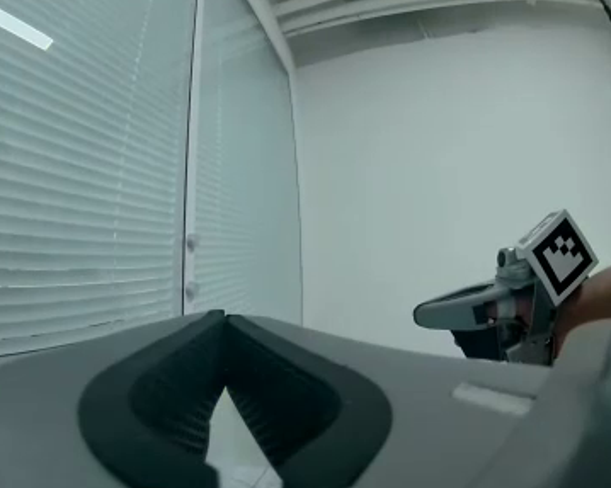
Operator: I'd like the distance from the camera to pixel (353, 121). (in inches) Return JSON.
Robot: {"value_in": 68.5}
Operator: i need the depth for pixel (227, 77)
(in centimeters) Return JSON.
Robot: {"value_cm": 71.2}
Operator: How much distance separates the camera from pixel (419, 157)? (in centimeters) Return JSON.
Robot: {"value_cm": 165.7}
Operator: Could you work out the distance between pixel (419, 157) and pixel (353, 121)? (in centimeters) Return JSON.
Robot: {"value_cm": 51.2}
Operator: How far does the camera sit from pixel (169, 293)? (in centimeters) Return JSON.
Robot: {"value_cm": 48.4}
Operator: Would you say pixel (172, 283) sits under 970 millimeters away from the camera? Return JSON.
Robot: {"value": true}
